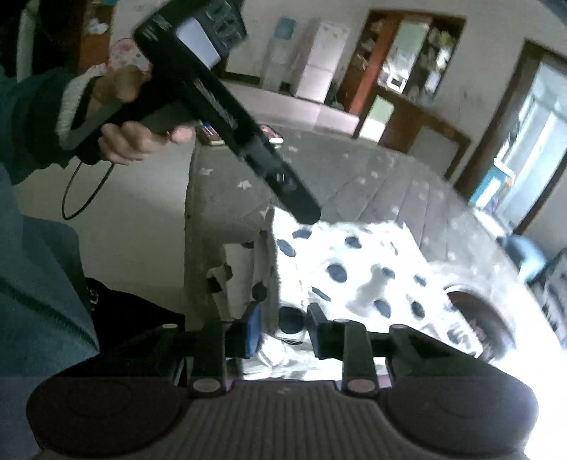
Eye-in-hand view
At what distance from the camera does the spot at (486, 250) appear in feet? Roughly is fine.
2
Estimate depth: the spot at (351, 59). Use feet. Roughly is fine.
13
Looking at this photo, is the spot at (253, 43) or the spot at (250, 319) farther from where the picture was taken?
spot at (253, 43)
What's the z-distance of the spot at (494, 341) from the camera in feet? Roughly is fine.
1
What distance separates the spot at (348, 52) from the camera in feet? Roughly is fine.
12
